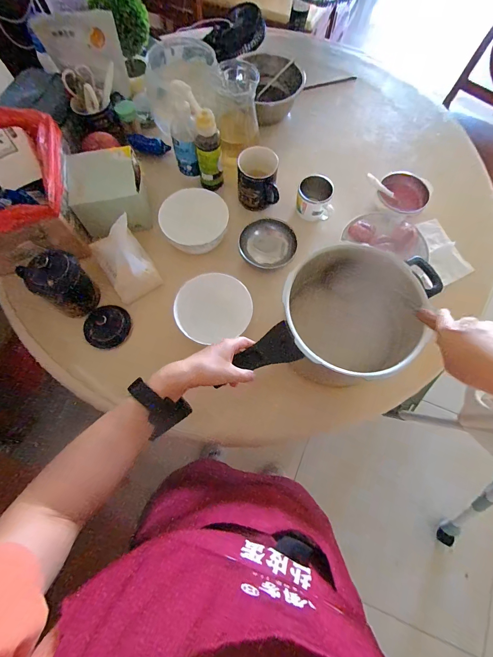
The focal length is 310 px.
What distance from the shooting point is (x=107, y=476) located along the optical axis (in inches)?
13.55

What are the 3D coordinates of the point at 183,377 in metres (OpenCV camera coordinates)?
(-0.080, 0.063, 0.395)

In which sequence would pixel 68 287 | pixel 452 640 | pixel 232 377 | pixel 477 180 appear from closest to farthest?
pixel 232 377 → pixel 68 287 → pixel 477 180 → pixel 452 640

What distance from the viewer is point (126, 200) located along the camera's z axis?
26.05 inches

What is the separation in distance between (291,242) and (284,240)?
16 millimetres

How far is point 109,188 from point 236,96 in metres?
0.338

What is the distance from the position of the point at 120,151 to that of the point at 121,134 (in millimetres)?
153

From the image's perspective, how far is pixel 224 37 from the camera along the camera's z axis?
854 millimetres

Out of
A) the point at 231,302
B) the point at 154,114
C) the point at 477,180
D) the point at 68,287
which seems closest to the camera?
the point at 231,302

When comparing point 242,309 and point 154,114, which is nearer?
point 242,309

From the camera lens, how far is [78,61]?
67.3 centimetres

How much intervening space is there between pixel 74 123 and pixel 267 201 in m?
0.481

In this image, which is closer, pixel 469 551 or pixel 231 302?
pixel 231 302

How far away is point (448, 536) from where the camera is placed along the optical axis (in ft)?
3.744

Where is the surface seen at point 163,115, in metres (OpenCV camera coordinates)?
(-0.201, -0.515, 0.751)

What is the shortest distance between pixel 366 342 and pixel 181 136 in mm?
604

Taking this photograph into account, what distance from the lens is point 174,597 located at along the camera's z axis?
19.9 centimetres

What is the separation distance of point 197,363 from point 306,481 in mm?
1024

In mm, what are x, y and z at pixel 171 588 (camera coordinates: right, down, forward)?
(-50, 174, 207)

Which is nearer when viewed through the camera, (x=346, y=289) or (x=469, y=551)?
(x=346, y=289)

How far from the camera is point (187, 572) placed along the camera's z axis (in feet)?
0.726

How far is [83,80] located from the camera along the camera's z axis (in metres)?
0.690

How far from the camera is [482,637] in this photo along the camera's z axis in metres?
1.092
